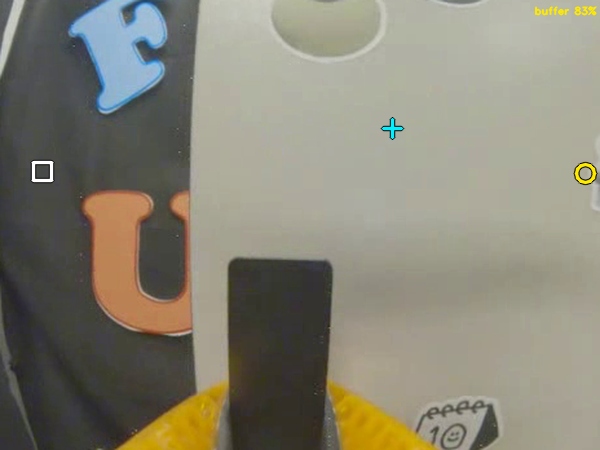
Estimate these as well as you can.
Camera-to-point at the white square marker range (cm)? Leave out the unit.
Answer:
81.2
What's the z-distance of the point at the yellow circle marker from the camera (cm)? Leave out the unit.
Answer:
16.3
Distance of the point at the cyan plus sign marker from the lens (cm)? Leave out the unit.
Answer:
16.7
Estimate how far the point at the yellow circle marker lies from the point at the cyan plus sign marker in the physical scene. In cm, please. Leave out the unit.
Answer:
9.6
